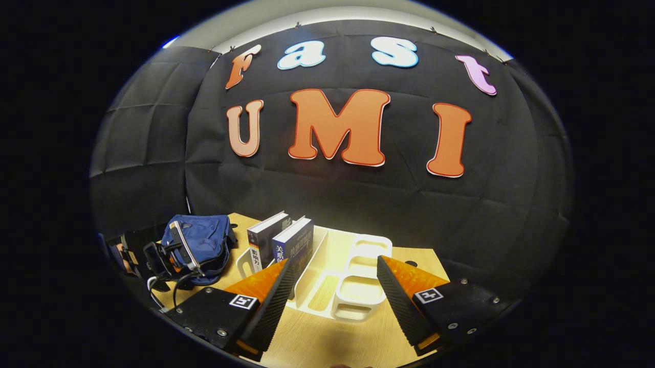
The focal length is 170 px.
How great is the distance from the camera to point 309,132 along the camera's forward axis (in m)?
0.565

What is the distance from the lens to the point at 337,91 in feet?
1.598

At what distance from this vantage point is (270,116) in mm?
594

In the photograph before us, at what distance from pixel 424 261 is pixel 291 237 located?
20.82 inches

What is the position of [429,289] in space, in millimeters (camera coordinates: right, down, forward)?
(67, 76, 74)

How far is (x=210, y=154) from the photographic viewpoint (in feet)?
2.467

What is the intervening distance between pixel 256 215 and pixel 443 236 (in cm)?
94.1

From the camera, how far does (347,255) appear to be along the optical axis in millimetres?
447

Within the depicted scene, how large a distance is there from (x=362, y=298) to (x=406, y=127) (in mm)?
553

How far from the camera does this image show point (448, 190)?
0.496 meters

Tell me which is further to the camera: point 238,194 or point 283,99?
point 238,194

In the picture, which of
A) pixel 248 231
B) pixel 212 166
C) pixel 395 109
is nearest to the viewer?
pixel 248 231

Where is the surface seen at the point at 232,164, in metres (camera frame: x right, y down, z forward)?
(-0.508, -0.145, 0.762)

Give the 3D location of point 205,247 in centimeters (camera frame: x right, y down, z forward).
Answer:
(-44.2, 24.1, 43.5)

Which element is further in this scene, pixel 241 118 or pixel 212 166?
pixel 212 166

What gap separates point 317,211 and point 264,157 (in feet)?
1.163

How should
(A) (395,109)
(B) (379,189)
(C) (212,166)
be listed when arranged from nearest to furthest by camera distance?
(A) (395,109) < (B) (379,189) < (C) (212,166)

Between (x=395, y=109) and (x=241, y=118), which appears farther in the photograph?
(x=241, y=118)

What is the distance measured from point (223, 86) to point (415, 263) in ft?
4.474

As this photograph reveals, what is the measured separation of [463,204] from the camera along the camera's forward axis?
1.604ft

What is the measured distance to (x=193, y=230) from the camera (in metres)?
0.492

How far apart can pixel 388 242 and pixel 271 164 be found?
56.7 centimetres

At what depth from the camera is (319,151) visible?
0.586 meters
